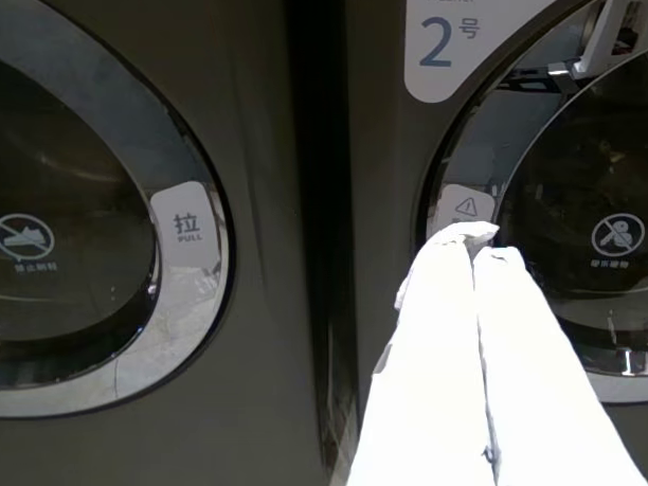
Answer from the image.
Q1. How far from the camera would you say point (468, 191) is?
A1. 66.0cm

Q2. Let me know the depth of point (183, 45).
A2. 58.7cm

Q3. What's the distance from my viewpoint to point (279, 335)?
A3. 82.8cm

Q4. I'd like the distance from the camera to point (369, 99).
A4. 62.1cm

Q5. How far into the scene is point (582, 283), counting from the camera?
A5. 74.3cm

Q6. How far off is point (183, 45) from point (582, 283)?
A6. 46.7cm

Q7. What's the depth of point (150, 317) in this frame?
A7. 78.0cm

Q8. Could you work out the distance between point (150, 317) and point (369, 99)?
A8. 34.4cm

